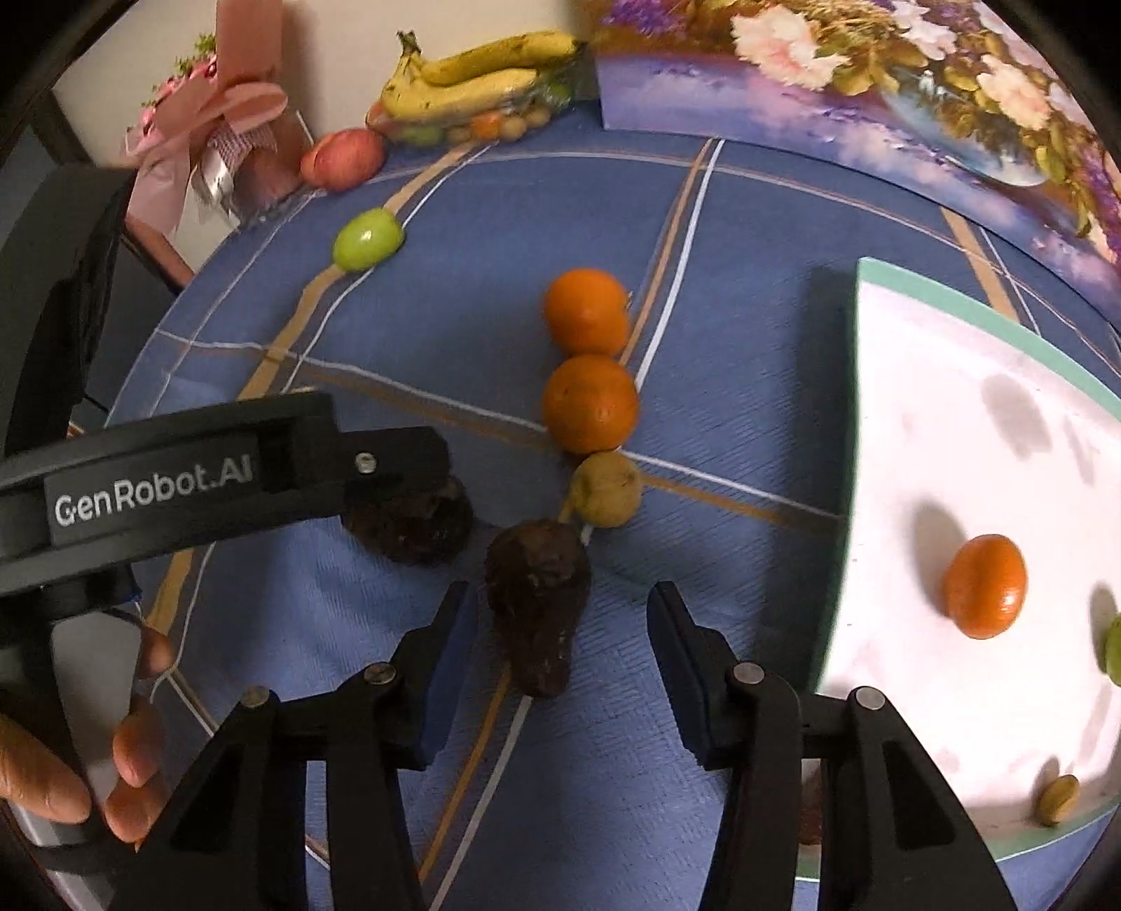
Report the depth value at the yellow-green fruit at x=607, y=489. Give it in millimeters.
That's 136 mm.
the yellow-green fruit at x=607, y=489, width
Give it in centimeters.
Around 2.4 cm across.
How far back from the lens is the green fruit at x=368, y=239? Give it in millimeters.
I'd say 226 mm.
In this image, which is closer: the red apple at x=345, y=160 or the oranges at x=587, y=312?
Pretty sure it's the oranges.
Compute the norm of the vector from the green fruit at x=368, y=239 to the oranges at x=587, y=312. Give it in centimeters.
It's about 17.8 cm.
